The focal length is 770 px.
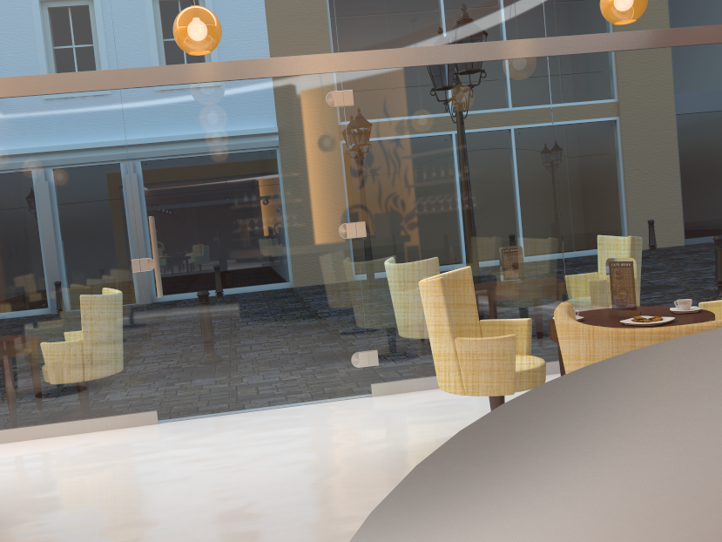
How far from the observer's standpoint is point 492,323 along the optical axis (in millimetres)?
4843

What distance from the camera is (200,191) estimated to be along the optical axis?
5717 millimetres

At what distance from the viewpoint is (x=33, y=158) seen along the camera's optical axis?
5.51 metres

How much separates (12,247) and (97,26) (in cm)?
172

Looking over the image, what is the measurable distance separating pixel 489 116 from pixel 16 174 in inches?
141

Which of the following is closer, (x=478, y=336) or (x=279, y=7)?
(x=478, y=336)

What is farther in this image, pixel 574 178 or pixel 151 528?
pixel 574 178

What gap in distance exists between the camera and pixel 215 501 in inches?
156

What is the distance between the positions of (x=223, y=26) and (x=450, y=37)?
173 centimetres

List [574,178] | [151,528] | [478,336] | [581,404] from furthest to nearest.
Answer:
[574,178] → [478,336] → [151,528] → [581,404]

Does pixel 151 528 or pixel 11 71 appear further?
pixel 11 71

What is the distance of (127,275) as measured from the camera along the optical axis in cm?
566

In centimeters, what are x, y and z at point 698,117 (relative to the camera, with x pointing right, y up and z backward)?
(270, 123, -633)

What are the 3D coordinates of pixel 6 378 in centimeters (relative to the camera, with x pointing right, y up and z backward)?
(-260, -79, -555)

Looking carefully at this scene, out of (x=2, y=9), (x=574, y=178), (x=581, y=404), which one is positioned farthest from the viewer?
(x=574, y=178)

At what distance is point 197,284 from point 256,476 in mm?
1887

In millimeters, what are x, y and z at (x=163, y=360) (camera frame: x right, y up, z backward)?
(-1482, -669, -5731)

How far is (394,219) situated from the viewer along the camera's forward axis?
5.97 m

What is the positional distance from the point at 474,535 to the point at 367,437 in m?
4.32

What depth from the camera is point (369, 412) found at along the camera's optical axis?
18.1 ft

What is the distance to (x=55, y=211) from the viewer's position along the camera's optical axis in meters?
5.55

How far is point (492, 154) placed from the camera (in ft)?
19.9

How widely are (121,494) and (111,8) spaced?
136 inches
